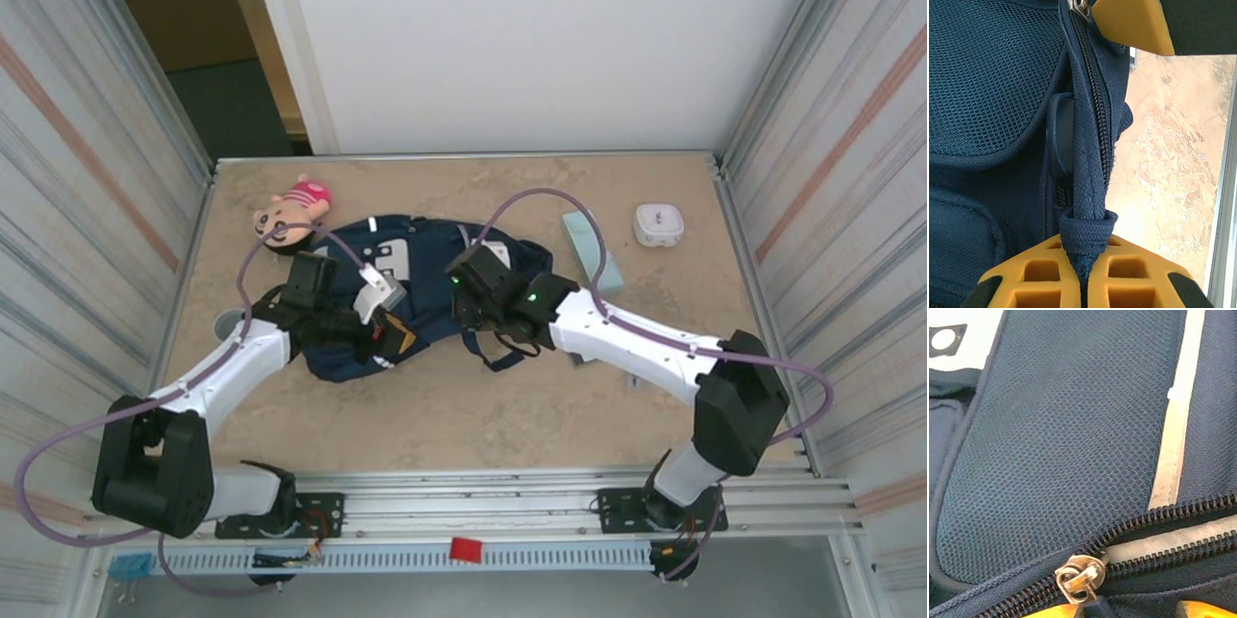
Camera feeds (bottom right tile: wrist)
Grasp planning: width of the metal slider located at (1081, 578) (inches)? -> around 0.5 in
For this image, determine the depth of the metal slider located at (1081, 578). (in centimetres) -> around 8.9 cm
